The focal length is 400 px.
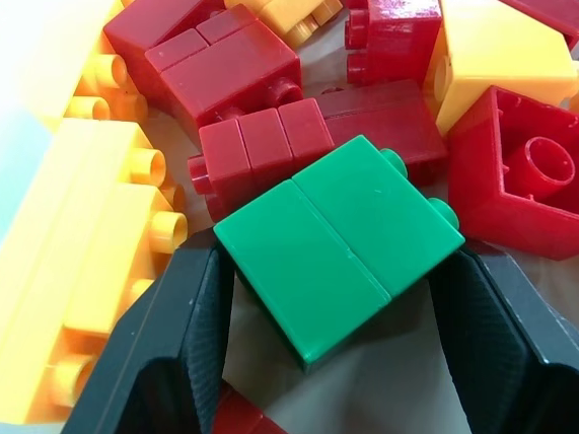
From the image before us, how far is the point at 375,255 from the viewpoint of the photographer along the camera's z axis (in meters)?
0.077

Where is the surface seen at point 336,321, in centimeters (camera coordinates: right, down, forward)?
(0.8, 1.9, 7.2)

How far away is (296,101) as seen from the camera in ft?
0.353

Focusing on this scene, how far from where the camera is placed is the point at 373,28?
103 millimetres

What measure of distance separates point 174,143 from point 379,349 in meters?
0.084

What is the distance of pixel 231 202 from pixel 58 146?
4.2 cm

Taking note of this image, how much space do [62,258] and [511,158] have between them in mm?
100

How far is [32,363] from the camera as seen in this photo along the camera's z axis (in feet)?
0.237

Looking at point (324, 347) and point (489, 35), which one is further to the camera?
point (489, 35)

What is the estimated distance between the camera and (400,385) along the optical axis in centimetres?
8.7

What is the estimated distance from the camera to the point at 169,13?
0.114 m

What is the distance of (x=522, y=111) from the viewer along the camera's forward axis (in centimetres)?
9.3

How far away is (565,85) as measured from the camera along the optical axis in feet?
0.297

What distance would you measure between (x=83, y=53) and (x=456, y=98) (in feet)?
0.327

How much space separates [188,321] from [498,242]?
0.249ft

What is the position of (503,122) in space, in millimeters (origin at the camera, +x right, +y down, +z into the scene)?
(53, -23, 96)

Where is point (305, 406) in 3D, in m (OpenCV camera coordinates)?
(0.004, 0.042, 0.088)

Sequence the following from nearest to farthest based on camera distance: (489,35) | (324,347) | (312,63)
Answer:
1. (324,347)
2. (489,35)
3. (312,63)

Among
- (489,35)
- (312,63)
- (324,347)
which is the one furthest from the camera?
(312,63)

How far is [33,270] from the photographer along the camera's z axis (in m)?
0.081

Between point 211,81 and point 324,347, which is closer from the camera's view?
point 324,347

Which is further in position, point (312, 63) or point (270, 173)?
point (312, 63)

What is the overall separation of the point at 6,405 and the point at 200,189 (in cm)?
5.5
